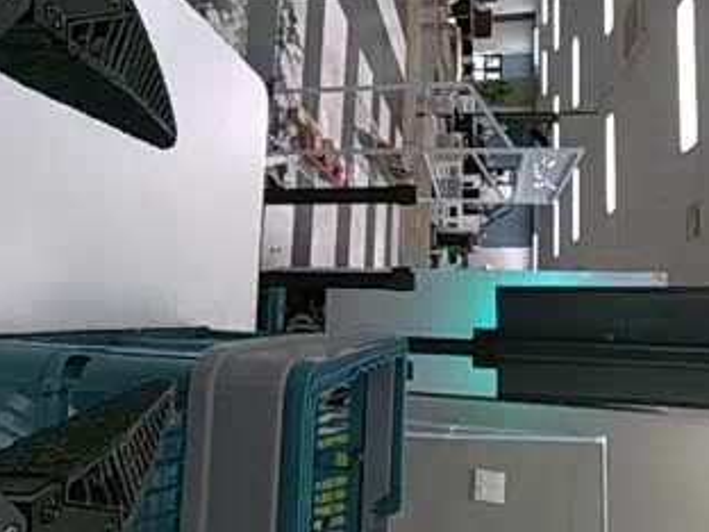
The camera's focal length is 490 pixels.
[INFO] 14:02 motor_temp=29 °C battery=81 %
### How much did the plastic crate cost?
The photo can't tell me what the crate cost.

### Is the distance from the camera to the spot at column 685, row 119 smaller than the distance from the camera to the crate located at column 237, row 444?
no

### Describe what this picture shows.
A sideways view of a large indoor room with a white table, a teal and grey plastic crate, dark gripper fingers at the edge, and strip lights on the ceiling.

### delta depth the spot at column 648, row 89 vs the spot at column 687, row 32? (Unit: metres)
approx. 0.75 metres

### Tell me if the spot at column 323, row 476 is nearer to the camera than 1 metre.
yes

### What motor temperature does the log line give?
29 °C

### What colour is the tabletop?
White

